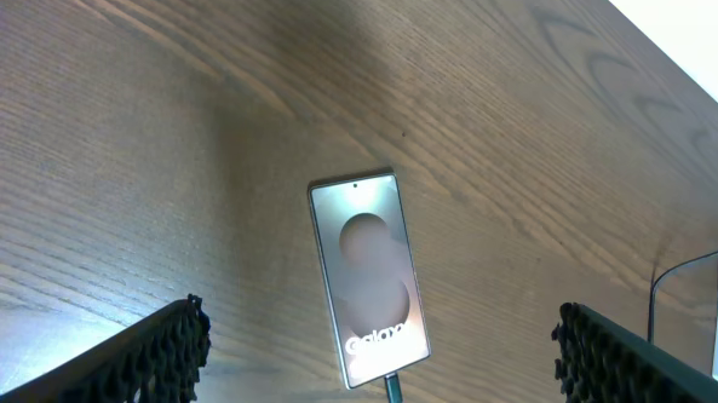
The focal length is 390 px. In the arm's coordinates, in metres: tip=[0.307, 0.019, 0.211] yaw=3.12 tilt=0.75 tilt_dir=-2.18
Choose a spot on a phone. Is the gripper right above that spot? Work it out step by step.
Phone: at (369, 277)
Where the gripper would land: (249, 268)
Offset right in the picture ≈ 0.093 m
Offset up in the picture ≈ -0.008 m
Picture right, in the arm's axes = (cos(yaw), sin(yaw)) = (cos(3.12), sin(3.12)) = (-1.000, 0.022)
Picture up, in the arm's axes = (-sin(yaw), cos(yaw)) = (-0.022, -1.000)
Move = offset right * picture right + offset up * picture up = 0.093 * (-1.000, 0.022) + (-0.008) * (-0.022, -1.000) = (-0.093, 0.010) m
Target = tip + move = (0.307, 0.019) + (-0.093, 0.010) = (0.214, 0.029) m
Distance to move = sqrt((-0.093)^2 + 0.010^2) = 0.094 m
Lined up (within 0.02 m)? 0.094 >= 0.02, so no
